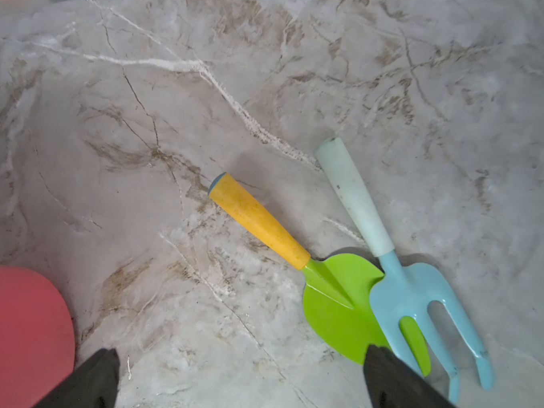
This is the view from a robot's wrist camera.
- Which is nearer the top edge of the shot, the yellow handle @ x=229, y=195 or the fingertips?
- the yellow handle @ x=229, y=195
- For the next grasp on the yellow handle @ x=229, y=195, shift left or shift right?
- left
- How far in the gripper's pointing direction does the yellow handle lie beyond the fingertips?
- approximately 141 millimetres
